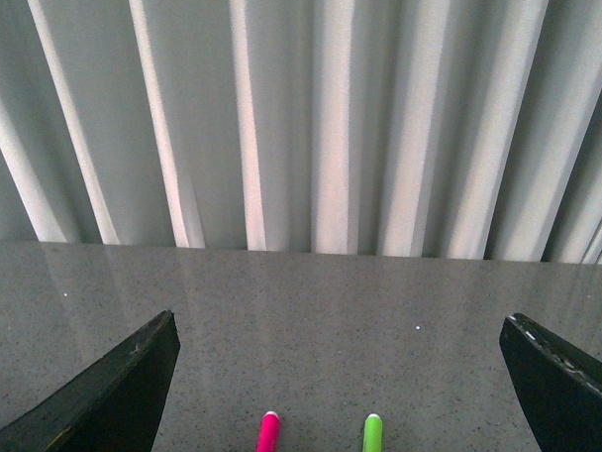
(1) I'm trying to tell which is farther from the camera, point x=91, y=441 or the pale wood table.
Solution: I can't spot any pale wood table.
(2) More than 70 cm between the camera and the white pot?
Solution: The camera can't see the white pot from here.
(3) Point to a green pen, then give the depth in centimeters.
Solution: x=371, y=440, 34.3 cm
